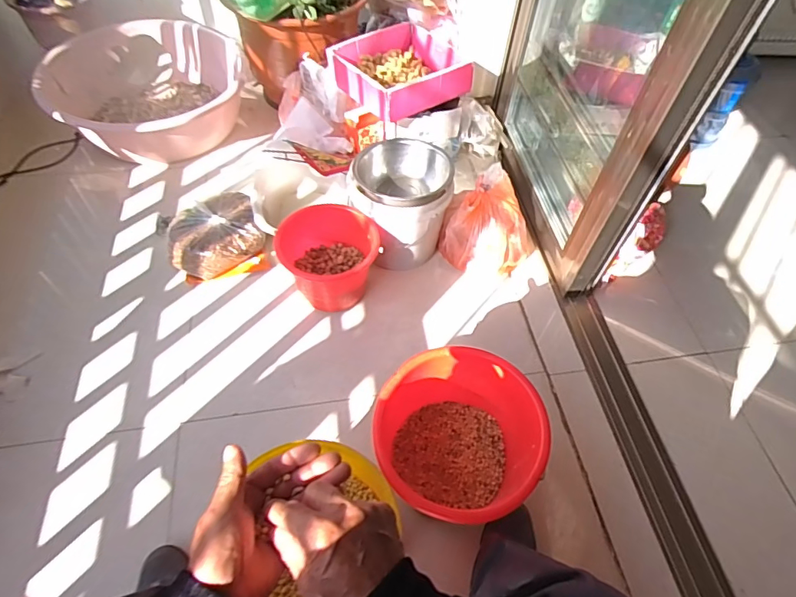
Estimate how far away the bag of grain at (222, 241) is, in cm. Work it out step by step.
Edges: (169, 256), (254, 219)
Physical span ≈ 23.7 cm
Apparent span = √((254 − 169)² + (256 − 219)²) = 93 px
Focal length ≈ 480 px
Depth = focal length × physical span / apparent span = 480 × 23.7 / 93 = 122.3 cm
